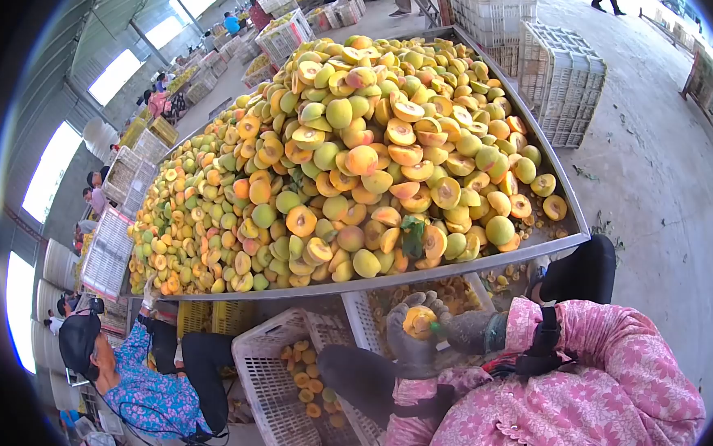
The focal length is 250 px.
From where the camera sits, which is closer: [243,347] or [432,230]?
[432,230]

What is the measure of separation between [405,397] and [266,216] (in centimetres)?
54.0

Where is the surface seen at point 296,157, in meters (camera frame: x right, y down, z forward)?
(-0.132, -0.143, 0.527)

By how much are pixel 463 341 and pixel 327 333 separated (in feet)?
1.780

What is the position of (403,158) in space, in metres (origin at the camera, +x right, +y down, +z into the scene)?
(0.088, -0.123, 0.459)

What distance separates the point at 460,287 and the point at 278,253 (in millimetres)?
496

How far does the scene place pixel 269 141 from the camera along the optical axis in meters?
0.608

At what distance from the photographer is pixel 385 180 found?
0.483m

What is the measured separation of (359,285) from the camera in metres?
0.507

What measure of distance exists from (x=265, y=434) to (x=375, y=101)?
0.999 m

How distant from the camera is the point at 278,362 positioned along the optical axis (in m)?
0.892

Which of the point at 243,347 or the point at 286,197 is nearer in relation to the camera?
the point at 286,197

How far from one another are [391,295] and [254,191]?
53.2 cm

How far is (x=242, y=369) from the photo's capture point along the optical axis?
2.291 ft

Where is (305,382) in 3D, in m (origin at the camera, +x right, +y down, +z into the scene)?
(-0.220, 0.634, 0.847)

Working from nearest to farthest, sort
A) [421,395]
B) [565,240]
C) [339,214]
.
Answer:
[421,395] < [565,240] < [339,214]

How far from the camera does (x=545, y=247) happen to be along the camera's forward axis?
1.305 feet

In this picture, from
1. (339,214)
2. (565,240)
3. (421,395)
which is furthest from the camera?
(339,214)

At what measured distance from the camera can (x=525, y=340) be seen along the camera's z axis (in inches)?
9.84

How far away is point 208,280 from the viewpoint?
0.747m

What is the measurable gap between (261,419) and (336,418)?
1.027ft

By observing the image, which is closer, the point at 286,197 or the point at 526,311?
the point at 526,311

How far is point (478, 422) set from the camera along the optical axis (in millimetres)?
209
